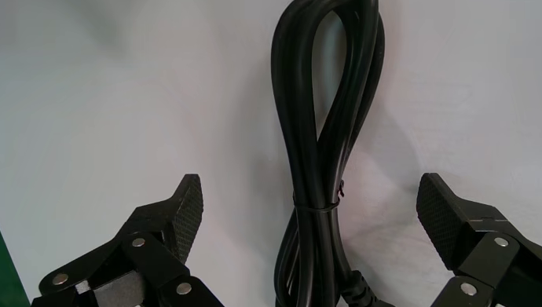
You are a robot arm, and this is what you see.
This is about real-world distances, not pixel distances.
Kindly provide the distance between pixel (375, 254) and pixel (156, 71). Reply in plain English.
From pixel (375, 254) to pixel (156, 71) it is 15.1 centimeters.

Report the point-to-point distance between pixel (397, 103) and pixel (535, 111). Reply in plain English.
The distance from pixel (397, 103) to pixel (535, 111) is 5.2 centimeters.

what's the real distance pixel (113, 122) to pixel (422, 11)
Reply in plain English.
The straight-line distance between pixel (113, 122) and pixel (422, 11) is 17.7 centimeters.

